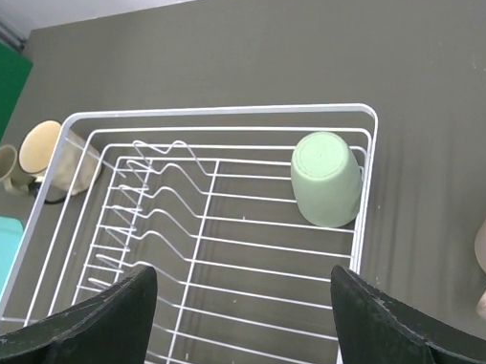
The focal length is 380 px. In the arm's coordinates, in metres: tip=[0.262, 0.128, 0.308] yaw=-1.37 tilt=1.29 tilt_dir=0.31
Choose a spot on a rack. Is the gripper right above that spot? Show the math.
Rack: at (191, 201)
Spot straight below the gripper: (337, 339)
Error right in the picture ~ -0.183 m
Error up in the picture ~ 0.187 m
Picture right, in the arm's axes = (cos(yaw), sin(yaw)) = (cos(-1.37), sin(-1.37)) = (0.199, -0.980)
Picture up, in the arm's axes = (-sin(yaw), cos(yaw)) = (0.980, 0.199)
Move = error right * picture right + error up * picture up = -0.183 * (0.199, -0.980) + 0.187 * (0.980, 0.199) = (0.147, 0.217) m
New position = tip + move = (0.262, 0.128) + (0.147, 0.217) = (0.409, 0.345) m
Distance to move = sqrt(0.147**2 + 0.217**2) = 0.262 m
Lined up (within 0.02 m)? 0.262 >= 0.02, so no
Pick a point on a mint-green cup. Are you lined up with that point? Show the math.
Mint-green cup: at (325, 176)
Spot straight below the gripper: (337, 339)
Error right in the picture ~ 0.016 m (as if seen from straight overhead; perspective puts the point's pixel left of the landing spot)
Error up in the picture ~ 0.129 m
Picture right, in the arm's axes = (cos(yaw), sin(yaw)) = (cos(-1.37), sin(-1.37)) = (0.199, -0.980)
Picture up, in the arm's axes = (-sin(yaw), cos(yaw)) = (0.980, 0.199)
Move = error right * picture right + error up * picture up = 0.016 * (0.199, -0.980) + 0.129 * (0.980, 0.199) = (0.130, 0.010) m
New position = tip + move = (0.262, 0.128) + (0.130, 0.010) = (0.392, 0.138) m
Distance to move = sqrt(0.130**2 + 0.010**2) = 0.130 m
Lined up (within 0.02 m)? 0.130 >= 0.02, so no
